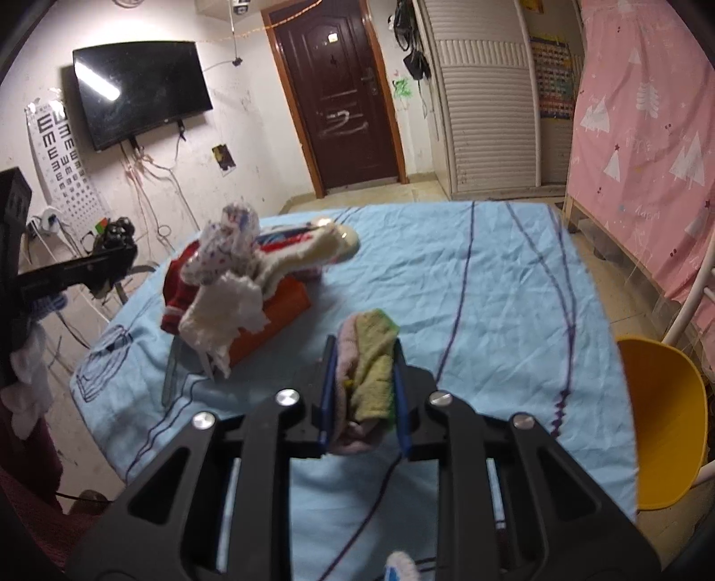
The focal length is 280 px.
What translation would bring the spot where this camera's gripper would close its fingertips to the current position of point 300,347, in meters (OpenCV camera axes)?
(-0.046, 0.011, 0.064)

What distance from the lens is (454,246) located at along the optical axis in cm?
24.7

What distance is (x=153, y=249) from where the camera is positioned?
1002mm

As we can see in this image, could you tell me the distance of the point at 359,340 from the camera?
10.0 centimetres

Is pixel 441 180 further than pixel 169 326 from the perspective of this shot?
Yes

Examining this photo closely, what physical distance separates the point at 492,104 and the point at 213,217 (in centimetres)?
199.0

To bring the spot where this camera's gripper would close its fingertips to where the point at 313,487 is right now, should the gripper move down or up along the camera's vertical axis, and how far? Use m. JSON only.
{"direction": "down", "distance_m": 0.069}

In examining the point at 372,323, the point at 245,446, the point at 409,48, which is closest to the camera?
the point at 245,446

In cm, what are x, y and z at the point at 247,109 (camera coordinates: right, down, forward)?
(-99.1, -149.1, 189.0)

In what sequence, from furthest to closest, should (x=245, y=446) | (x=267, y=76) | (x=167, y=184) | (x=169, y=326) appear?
(x=267, y=76) → (x=167, y=184) → (x=169, y=326) → (x=245, y=446)

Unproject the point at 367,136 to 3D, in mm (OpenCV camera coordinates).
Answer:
(48, -1335, 2279)

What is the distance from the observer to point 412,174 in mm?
2470

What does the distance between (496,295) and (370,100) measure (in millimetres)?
2470

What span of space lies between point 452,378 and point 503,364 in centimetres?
3.3

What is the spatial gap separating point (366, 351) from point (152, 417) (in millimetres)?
200

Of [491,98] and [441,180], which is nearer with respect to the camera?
[491,98]

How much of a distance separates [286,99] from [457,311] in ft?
8.504

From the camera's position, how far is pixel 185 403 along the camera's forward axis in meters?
0.164

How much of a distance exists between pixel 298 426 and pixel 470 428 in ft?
0.158

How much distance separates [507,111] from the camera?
4.778 feet

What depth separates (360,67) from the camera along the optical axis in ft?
6.116

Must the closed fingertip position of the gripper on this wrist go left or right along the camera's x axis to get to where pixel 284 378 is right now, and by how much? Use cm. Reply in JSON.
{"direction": "left", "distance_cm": 5.3}

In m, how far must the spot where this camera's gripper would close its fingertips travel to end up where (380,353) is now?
0.035

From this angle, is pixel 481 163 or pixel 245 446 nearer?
pixel 245 446

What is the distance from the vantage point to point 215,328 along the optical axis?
16.4 cm

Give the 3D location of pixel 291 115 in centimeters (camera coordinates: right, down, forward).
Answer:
(-65.1, -151.9, 212.9)

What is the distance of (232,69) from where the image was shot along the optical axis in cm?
158.5
